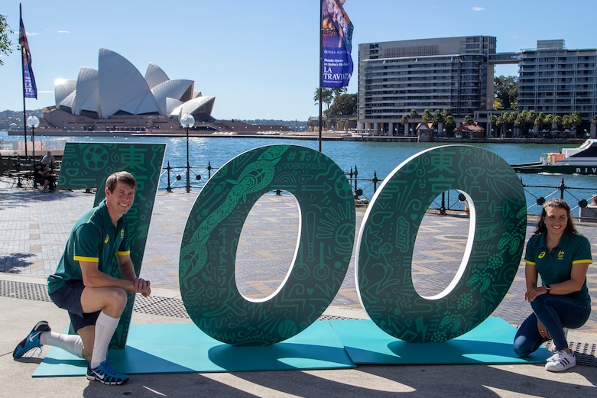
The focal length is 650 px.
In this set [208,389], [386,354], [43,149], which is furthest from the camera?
[43,149]

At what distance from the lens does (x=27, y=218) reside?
43.9ft

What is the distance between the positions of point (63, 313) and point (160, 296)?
1101mm

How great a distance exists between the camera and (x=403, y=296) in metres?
5.03

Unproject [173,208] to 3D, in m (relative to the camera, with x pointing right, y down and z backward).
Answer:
(-2.96, 0.22, -15.47)

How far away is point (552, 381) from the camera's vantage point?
4325 mm

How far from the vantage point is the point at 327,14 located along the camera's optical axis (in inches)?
642

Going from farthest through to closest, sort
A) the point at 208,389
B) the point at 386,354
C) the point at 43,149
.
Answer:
the point at 43,149
the point at 386,354
the point at 208,389

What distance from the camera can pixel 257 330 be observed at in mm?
4992

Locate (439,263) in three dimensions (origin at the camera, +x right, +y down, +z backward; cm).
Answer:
(196, 90, -897)

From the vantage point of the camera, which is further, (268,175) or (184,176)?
(184,176)

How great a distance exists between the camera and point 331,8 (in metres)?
16.3

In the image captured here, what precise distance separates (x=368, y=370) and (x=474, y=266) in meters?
1.31

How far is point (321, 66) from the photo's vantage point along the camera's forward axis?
16.4 metres

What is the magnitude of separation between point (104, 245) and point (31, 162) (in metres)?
24.8

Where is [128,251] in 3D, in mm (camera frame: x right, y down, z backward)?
(-1161, 361, -4454)

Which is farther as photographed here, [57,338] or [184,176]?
[184,176]

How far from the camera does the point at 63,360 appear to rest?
4570mm

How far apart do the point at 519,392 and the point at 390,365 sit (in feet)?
2.96

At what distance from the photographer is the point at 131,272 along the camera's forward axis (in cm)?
443

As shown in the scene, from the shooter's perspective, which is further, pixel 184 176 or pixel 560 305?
pixel 184 176

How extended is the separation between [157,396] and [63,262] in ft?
3.54

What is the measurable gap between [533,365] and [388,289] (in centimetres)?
117
